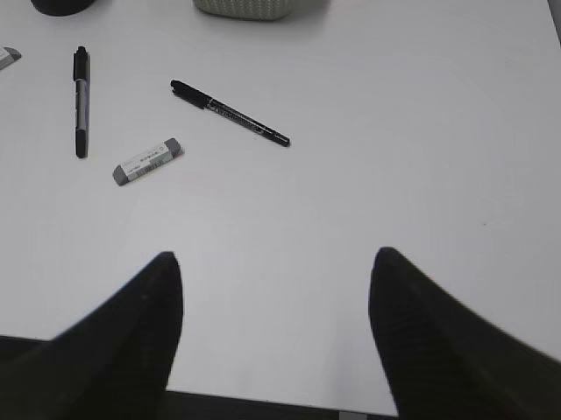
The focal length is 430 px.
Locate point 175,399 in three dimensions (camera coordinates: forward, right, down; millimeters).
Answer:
(308, -76, 147)

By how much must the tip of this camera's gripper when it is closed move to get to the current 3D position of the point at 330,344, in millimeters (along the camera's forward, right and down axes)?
(204, 38, 88)

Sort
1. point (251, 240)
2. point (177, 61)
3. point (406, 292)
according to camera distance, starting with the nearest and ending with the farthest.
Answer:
point (406, 292)
point (251, 240)
point (177, 61)

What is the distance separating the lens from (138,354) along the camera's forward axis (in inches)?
3.43

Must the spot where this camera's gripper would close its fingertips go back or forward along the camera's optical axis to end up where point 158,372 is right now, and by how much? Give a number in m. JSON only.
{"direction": "back", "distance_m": 0.022}

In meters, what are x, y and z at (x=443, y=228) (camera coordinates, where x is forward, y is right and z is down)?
(0.371, 0.139, 0.030)

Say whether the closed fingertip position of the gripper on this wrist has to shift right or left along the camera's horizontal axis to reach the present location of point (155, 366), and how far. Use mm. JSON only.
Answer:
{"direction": "left", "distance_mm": 27}

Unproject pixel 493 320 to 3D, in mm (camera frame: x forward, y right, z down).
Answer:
(335, 163, 99)

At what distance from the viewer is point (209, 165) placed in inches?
15.72

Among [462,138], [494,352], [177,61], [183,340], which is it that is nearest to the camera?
[494,352]

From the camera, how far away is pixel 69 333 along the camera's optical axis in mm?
79

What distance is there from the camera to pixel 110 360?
0.237ft

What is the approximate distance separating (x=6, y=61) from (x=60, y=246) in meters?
0.227

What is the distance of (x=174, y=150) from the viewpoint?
0.396m

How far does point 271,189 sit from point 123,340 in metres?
0.312

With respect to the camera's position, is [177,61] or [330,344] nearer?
[330,344]

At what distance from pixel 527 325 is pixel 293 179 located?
220 mm

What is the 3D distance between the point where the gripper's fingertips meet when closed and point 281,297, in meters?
0.227

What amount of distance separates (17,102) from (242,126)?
0.742 feet

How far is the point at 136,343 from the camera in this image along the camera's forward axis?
0.085m

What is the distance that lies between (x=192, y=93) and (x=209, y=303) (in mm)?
211

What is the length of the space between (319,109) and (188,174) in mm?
146

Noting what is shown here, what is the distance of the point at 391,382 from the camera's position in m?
0.106

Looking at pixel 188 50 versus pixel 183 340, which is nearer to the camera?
pixel 183 340

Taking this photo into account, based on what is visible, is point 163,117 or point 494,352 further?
point 163,117

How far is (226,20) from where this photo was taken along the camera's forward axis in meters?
0.492

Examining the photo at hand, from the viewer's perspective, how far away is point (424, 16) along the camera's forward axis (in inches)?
19.56
